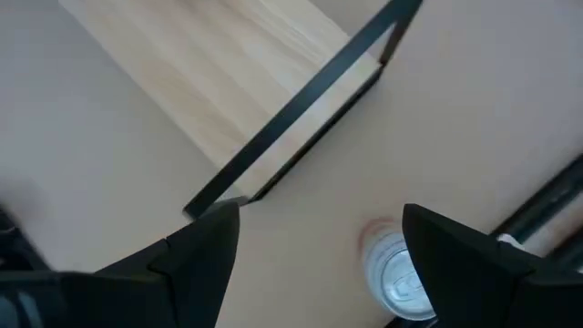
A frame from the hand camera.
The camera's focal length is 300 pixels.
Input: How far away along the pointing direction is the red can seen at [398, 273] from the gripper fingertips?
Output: 7.5cm.
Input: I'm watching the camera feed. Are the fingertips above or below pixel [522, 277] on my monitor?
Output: Above.
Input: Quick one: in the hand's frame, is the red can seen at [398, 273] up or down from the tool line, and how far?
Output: 9.2cm down.
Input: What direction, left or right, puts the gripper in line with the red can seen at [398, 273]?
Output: Right!
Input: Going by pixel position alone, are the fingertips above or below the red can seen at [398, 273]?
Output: Above.
